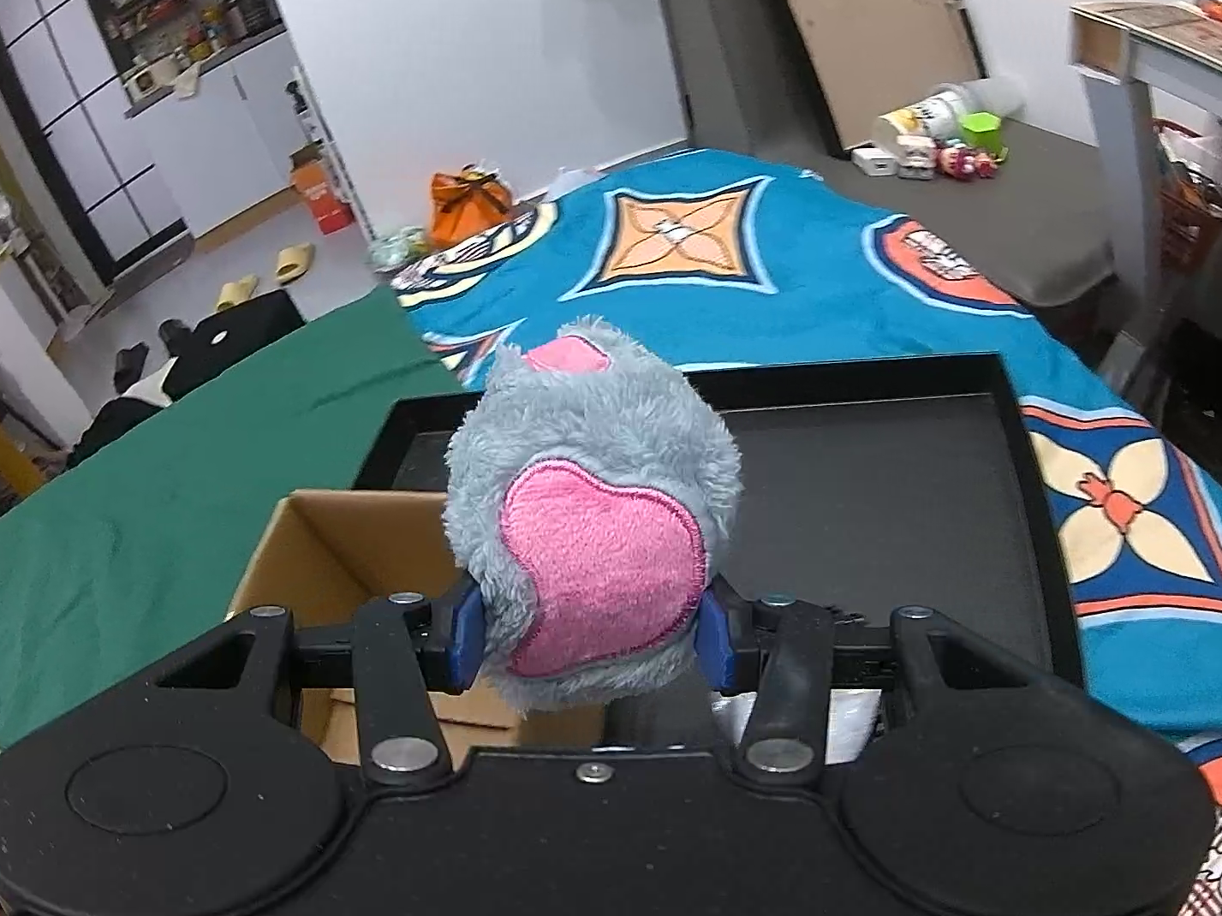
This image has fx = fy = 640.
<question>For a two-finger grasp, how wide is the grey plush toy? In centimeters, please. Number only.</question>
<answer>5.7</answer>
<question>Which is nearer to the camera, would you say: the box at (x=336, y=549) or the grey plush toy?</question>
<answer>grey plush toy</answer>
